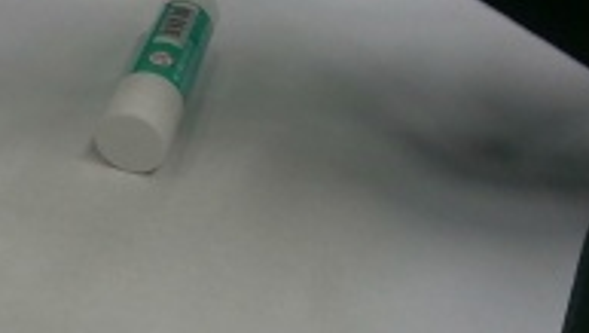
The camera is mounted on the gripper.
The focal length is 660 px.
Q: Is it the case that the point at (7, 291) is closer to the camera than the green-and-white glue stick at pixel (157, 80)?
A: Yep
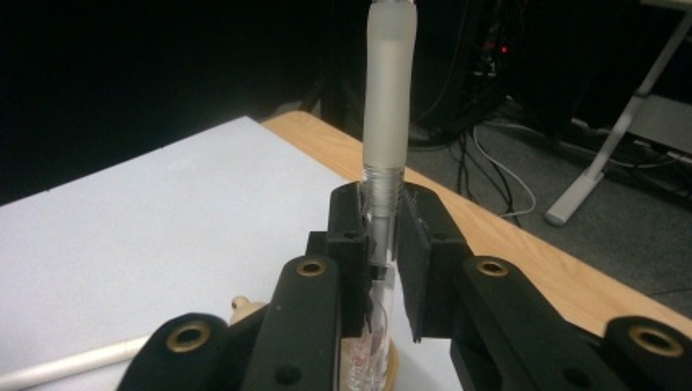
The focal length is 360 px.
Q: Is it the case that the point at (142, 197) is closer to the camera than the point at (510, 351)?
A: Nope
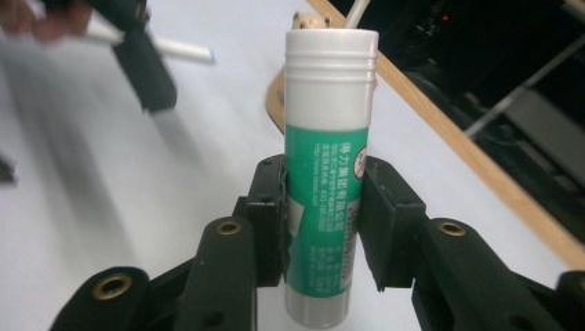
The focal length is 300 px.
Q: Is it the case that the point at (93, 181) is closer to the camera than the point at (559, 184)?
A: Yep
